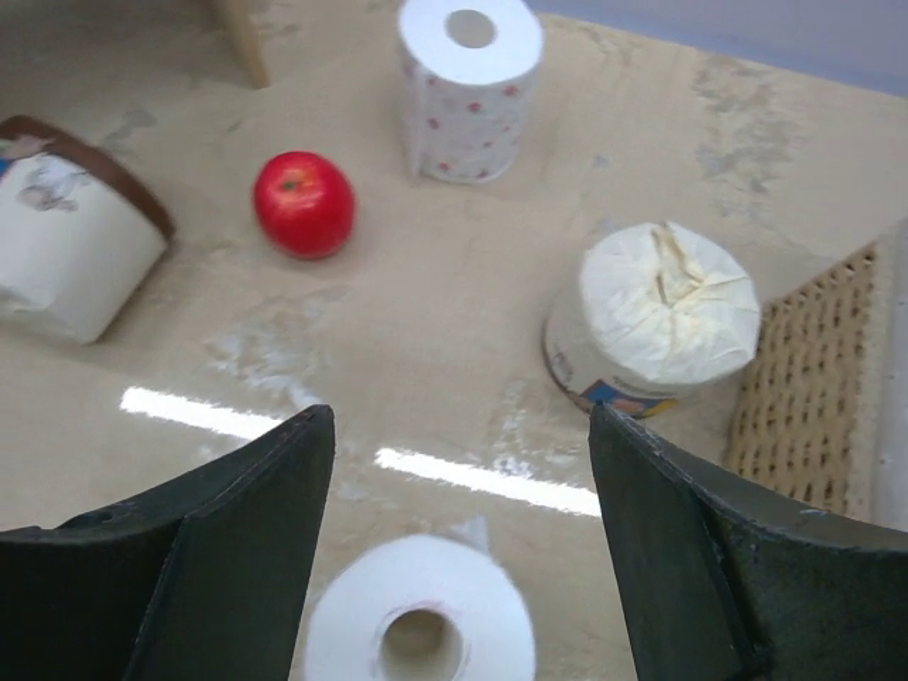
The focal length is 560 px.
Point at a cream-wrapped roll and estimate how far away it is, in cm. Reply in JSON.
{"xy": [654, 319], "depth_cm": 32.8}
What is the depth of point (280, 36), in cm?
53.6
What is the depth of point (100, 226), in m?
0.359
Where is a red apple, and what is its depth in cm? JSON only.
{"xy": [304, 199], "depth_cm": 39.6}
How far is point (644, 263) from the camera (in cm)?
35.2
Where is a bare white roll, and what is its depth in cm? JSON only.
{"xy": [436, 582], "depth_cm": 27.5}
